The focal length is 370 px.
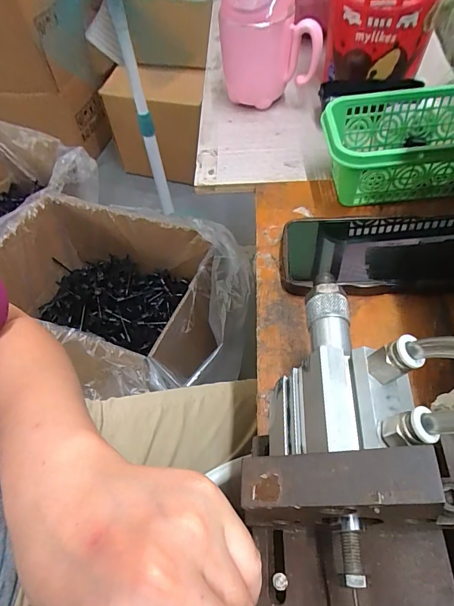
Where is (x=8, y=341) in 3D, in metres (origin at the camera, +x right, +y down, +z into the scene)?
(-0.151, 0.031, 0.261)

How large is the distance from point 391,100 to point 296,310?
22.1 cm

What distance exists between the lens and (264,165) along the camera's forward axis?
0.433 m

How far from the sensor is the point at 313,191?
1.300 feet

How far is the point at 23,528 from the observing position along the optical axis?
5.08 inches

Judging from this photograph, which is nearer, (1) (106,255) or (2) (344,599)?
(2) (344,599)

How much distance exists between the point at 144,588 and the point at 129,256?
0.884 metres

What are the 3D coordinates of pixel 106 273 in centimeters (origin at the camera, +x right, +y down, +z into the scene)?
(-28.0, -5.3, 90.2)

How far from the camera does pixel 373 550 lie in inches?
6.21

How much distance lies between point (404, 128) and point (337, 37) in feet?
0.497

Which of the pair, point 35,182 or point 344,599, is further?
point 35,182

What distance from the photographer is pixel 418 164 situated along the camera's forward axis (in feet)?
1.093

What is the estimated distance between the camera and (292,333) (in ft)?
0.942

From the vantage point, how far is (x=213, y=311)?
23.87 inches

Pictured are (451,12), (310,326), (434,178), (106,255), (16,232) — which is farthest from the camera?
(106,255)

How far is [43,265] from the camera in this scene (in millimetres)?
921

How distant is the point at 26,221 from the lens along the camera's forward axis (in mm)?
844

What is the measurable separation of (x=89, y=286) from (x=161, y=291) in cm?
16.6

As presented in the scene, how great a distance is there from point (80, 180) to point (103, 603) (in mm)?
1060

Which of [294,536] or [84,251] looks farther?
[84,251]

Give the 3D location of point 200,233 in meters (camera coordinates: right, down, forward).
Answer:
(-0.050, -0.121, 0.763)

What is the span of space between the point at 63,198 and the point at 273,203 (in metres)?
0.637

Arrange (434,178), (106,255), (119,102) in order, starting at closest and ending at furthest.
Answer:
1. (434,178)
2. (106,255)
3. (119,102)
